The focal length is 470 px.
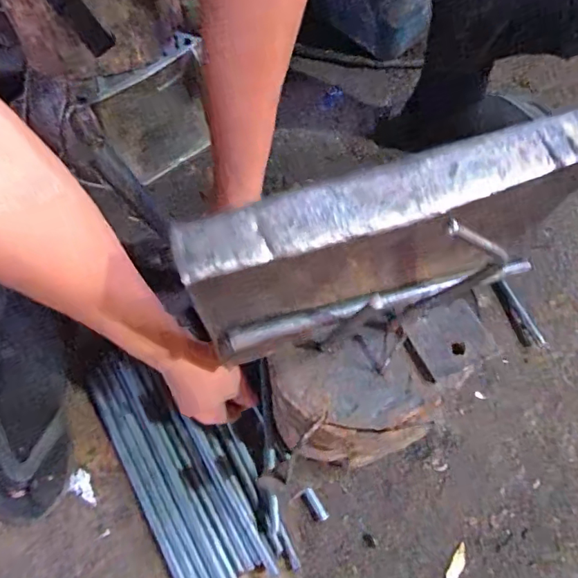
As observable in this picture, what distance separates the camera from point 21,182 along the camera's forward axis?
0.270 metres

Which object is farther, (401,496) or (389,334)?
(401,496)

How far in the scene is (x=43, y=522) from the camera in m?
0.556

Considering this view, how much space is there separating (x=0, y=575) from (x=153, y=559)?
175mm

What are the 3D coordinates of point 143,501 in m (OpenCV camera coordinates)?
(-0.171, 0.249, 0.556)

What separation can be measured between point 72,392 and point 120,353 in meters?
0.073

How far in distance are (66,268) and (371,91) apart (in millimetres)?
615

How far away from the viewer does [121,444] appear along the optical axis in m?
0.576

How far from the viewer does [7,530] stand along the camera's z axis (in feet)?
1.815

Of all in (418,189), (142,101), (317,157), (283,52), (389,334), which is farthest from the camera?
(317,157)

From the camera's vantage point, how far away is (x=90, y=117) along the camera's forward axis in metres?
0.586

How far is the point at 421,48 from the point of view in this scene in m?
0.750

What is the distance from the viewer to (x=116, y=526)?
1.811 ft

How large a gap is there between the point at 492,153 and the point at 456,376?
19.0cm

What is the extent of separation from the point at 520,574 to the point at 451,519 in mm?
89

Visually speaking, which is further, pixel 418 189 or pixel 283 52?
pixel 283 52

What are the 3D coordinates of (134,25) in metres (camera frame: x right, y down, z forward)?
(-0.176, -0.301, 0.541)

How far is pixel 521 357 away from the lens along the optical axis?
60.1cm

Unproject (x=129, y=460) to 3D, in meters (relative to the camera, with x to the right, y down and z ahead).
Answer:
(-0.192, 0.206, 0.570)

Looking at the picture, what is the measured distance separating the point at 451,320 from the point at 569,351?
0.940ft

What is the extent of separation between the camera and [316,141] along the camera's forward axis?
0.746 m

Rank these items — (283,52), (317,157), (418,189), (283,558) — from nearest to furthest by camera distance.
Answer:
1. (418,189)
2. (283,52)
3. (283,558)
4. (317,157)

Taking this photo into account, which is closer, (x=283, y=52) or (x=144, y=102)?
(x=283, y=52)
